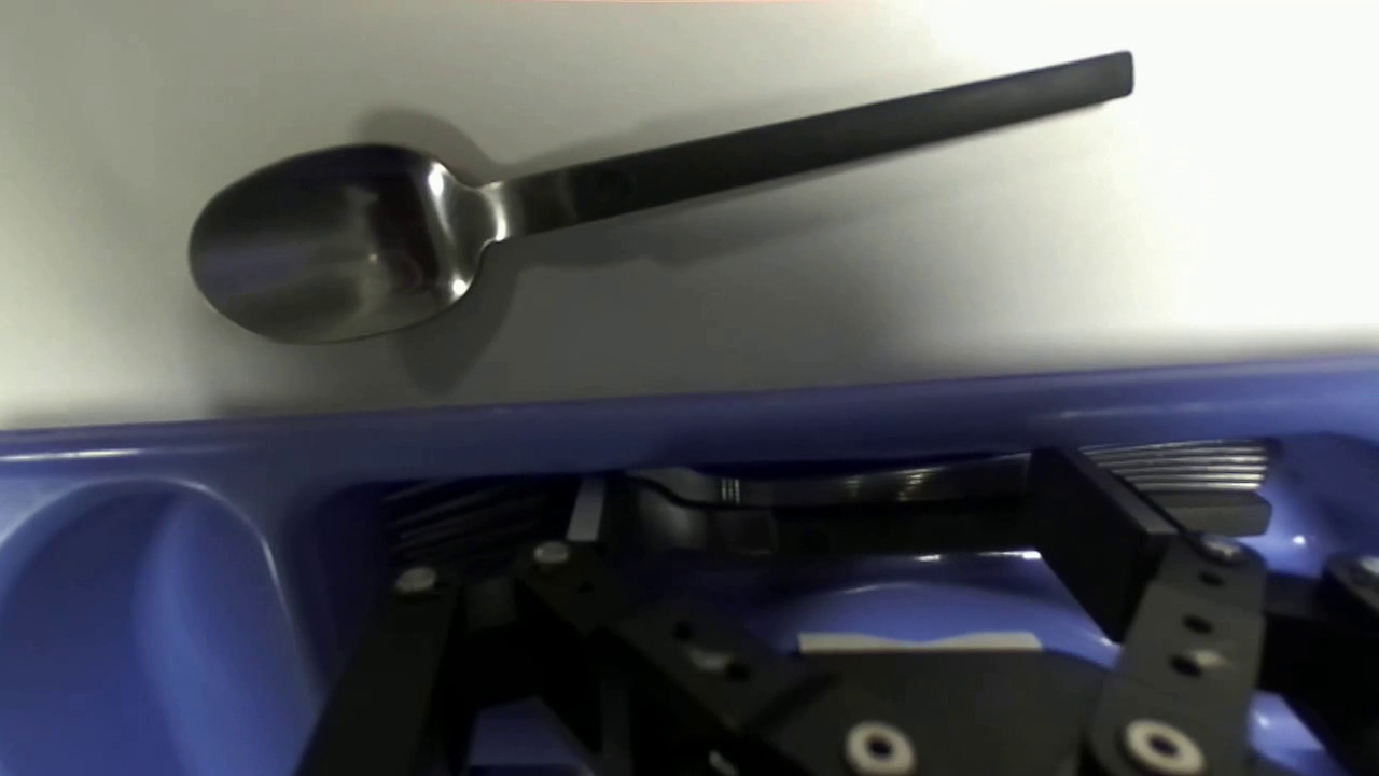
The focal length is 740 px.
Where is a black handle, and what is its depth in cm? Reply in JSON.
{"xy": [649, 179], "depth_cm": 15.5}
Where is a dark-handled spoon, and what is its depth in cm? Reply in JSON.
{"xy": [342, 240], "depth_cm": 15.2}
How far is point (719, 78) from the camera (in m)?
0.155
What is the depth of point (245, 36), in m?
0.158
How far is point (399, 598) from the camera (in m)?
0.105
